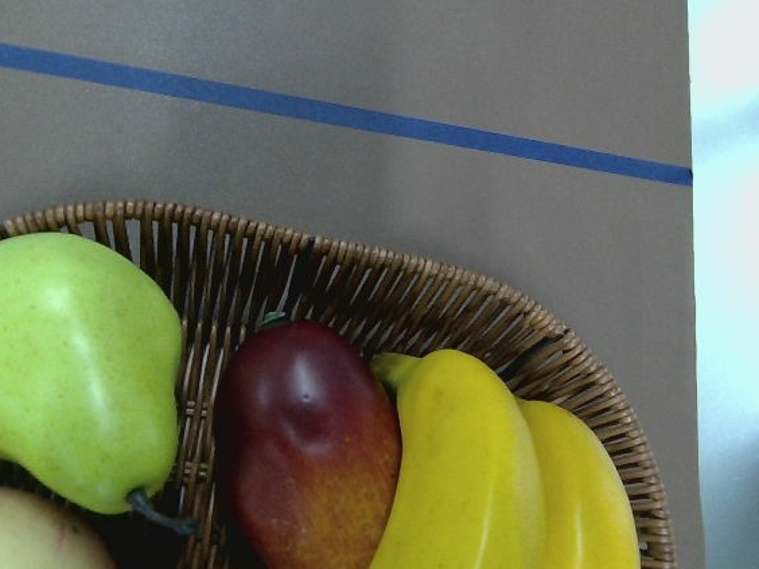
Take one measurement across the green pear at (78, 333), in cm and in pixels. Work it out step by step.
Physical span ≈ 6.5 cm
Edges: (9, 459), (121, 256)
Span in the image = √((121 − 9)² + (459 − 256)²) = 232 px
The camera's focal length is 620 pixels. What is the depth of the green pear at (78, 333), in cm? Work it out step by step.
Depth = focal length × physical span ÷ span in the image = 620 × 6.5 ÷ 232 = 17.4 cm
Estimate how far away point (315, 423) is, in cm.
18.3
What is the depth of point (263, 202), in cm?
26.7
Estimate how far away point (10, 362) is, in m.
0.167
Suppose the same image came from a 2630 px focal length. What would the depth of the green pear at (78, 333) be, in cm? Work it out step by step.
Depth = focal length × physical span ÷ span in the image = 2630 × 6.5 ÷ 232 = 73.7 cm
